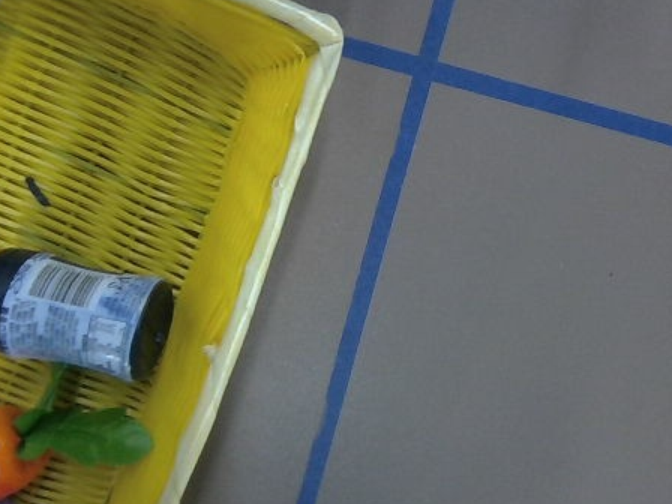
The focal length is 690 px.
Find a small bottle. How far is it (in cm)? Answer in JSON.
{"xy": [35, 305], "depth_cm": 30.8}
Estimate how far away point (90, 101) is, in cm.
33.4
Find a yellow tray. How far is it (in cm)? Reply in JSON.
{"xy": [138, 80], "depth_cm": 33.5}
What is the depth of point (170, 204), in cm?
34.2
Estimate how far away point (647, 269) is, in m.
0.37
